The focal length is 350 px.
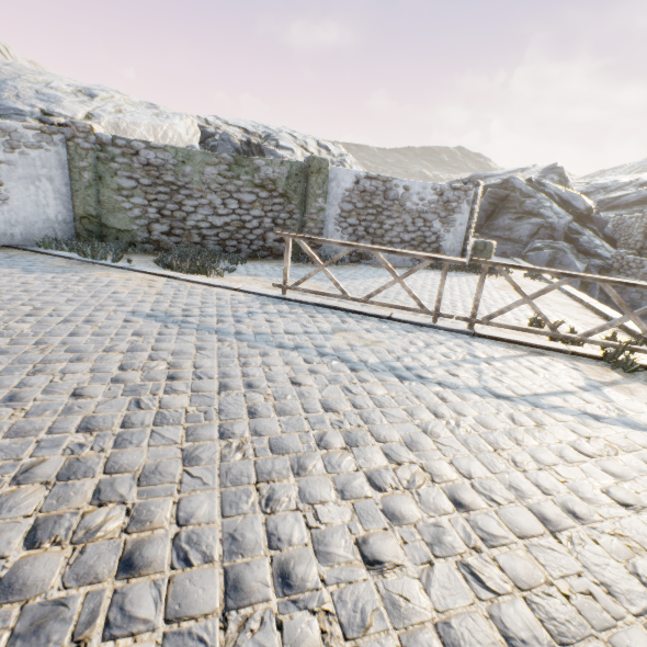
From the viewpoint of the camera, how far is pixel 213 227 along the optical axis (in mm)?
10478

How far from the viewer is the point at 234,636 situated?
1584 millimetres

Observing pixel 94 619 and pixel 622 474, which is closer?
pixel 94 619

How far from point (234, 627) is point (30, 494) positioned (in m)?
1.51

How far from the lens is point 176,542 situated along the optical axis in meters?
1.97

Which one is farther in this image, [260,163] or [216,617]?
[260,163]

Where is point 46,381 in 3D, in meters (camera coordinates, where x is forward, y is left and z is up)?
(3.33, 2.60, -0.53)

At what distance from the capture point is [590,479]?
2782mm

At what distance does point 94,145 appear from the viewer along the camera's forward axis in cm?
898

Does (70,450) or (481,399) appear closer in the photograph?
(70,450)

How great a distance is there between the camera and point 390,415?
3371mm

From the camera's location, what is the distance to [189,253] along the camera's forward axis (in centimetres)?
929

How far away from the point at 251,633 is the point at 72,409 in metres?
2.34

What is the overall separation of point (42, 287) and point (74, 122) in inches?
213

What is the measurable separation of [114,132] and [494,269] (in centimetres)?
1365

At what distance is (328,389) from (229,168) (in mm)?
8684

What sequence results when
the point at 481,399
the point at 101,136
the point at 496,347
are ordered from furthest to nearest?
the point at 101,136
the point at 496,347
the point at 481,399

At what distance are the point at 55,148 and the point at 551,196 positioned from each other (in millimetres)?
23222

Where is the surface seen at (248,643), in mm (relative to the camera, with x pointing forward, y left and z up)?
(1567, 326, -1383)

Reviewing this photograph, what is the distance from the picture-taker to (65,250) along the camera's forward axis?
9.15m

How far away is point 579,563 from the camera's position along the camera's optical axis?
6.84 ft

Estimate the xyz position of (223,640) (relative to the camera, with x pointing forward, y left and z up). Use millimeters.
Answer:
(1565, 434, -1372)

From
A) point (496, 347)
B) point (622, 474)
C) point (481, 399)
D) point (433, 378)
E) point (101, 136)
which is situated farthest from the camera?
point (101, 136)
